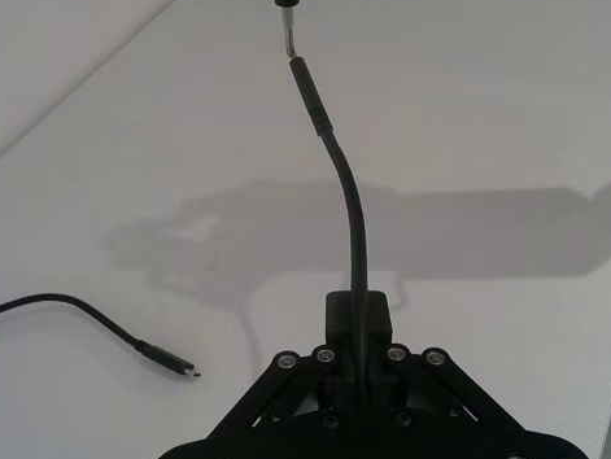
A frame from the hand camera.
Operator: Of the two, the spot at (197, 394) and the spot at (29, 38), which is closest to the camera? Format: JSON
Robot: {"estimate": "spot at (197, 394)"}
Operator: Are the camera and the spot at (73, 455) separated by more than 500 millimetres? Format: JSON
Robot: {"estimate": false}
Operator: camera to the spot at (200, 447) distance pls
Give it in mm. Format: JSON
Robot: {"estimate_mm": 109}
Operator: Out of the spot at (3, 92) and the spot at (443, 116), which is closer in? Format: JSON
Robot: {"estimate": "spot at (443, 116)"}
Operator: The spot at (157, 134) closer than 900 millimetres to the lens? Format: JSON
Robot: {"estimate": true}
Operator: I'm wondering how far the spot at (443, 116) is from the spot at (29, 38). Give it in mm. Format: JSON
Robot: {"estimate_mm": 388}
